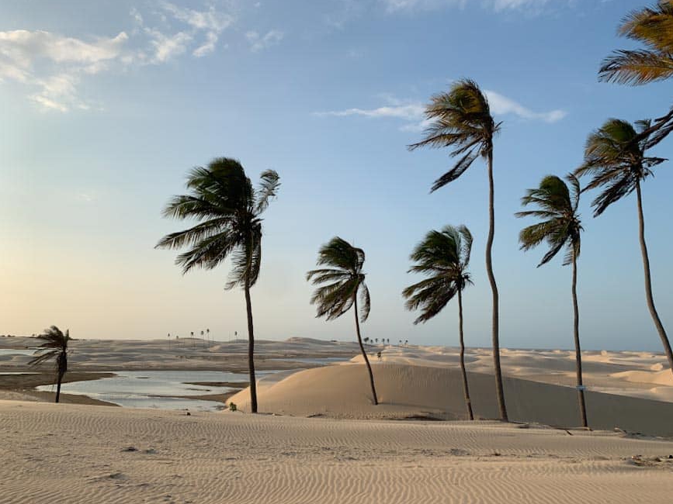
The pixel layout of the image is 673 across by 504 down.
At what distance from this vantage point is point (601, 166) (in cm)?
1794

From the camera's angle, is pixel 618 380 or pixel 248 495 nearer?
pixel 248 495

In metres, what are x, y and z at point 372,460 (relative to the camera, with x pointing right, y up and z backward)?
(0.73, -4.27, -10.72)

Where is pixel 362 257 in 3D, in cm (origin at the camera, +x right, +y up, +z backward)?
(143, -27, -2829)

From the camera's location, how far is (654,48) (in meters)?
12.4

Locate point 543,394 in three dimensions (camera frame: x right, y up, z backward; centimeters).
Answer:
(1253, -861, -3158)

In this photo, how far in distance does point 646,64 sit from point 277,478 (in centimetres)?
1229

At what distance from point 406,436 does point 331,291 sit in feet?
46.4

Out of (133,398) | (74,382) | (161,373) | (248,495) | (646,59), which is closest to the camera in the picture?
(248,495)

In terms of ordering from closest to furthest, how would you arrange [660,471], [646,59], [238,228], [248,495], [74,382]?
[248,495] < [660,471] < [646,59] < [238,228] < [74,382]

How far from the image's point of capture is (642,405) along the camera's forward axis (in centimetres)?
2973

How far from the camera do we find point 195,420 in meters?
15.2

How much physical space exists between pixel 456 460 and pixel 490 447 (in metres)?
2.93

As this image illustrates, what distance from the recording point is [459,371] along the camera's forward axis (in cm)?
3368

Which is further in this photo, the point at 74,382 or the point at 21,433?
the point at 74,382

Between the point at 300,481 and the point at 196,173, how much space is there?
15.3 metres

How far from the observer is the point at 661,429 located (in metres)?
27.1

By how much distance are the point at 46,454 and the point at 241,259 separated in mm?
13196

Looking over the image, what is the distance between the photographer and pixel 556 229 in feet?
72.1

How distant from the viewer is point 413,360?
2976 inches

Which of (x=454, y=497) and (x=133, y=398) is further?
(x=133, y=398)

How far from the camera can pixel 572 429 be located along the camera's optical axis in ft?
59.5

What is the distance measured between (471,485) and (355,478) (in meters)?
1.88
